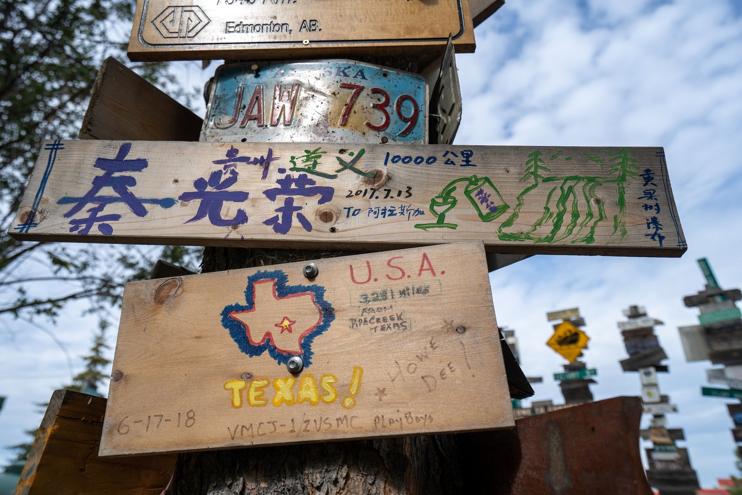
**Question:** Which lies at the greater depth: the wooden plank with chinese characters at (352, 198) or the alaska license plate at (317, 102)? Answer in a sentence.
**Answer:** From the camera's viewpoint, the farther of the wooden plank with chinese characters at (352, 198) and the alaska license plate at (317, 102) is the alaska license plate.

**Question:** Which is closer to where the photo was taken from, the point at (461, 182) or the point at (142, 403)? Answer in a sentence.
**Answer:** Between the point at (461, 182) and the point at (142, 403), the lens is nearest to the point at (142, 403).

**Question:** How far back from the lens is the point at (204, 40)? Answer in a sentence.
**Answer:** In this image, the depth of the point at (204, 40) is roughly 80.0 cm.

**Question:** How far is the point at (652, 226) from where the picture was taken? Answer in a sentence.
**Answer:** The point at (652, 226) has a depth from the camera of 62.4 cm.

